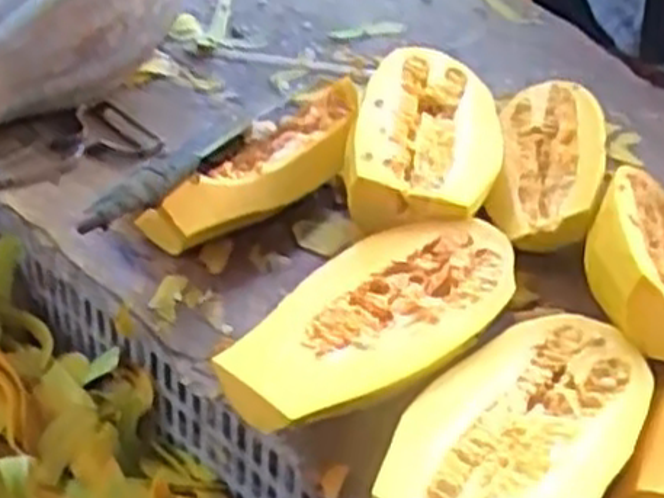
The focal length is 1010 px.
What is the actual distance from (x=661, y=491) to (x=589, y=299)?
0.173 metres

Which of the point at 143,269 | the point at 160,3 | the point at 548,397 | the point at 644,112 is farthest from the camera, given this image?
the point at 644,112

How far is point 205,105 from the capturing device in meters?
0.927

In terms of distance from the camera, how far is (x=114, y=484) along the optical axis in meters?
0.763

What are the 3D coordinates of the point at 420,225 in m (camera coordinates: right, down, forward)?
(0.065, -0.017, 0.749)

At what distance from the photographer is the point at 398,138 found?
2.555 ft

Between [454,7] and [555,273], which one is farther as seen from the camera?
[454,7]

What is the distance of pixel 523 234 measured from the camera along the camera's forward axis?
782 millimetres

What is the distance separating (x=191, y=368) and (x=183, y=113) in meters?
0.320

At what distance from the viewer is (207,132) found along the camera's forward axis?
0.910 meters

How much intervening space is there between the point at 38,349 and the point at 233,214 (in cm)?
23.5

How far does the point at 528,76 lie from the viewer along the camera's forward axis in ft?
3.366

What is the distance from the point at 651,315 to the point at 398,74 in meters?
0.313

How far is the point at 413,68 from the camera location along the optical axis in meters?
0.866

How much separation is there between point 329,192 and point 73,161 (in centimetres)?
22.0

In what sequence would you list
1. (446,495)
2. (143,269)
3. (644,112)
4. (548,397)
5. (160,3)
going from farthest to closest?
(644,112), (160,3), (143,269), (548,397), (446,495)

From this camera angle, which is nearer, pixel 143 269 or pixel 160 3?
pixel 143 269

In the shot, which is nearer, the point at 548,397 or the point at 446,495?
the point at 446,495

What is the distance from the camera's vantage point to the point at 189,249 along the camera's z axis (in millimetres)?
763

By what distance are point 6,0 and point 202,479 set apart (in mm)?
424

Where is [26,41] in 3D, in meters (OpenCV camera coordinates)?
(-0.252, -0.172, 0.824)

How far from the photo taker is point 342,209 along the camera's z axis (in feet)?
2.659

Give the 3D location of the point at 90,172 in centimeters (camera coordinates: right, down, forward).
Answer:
(-20.3, -6.5, 84.3)
